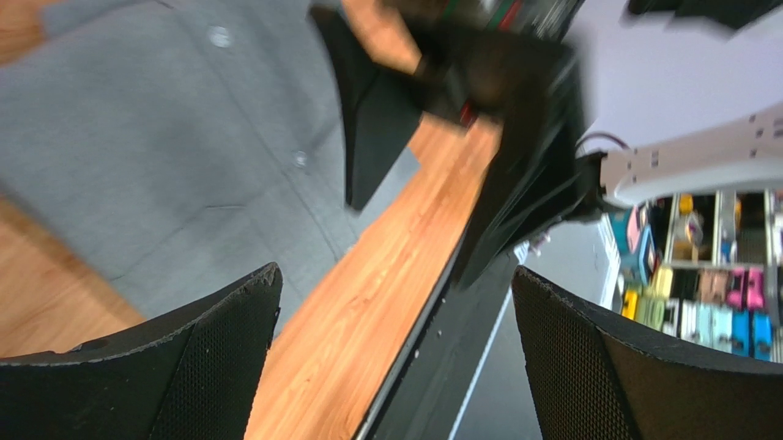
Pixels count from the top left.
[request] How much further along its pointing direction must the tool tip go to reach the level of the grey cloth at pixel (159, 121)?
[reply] 0.125 m
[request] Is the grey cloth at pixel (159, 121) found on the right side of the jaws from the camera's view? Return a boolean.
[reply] False
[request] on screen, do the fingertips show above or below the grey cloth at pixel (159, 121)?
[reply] Below
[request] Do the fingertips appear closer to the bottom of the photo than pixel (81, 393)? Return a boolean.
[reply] False
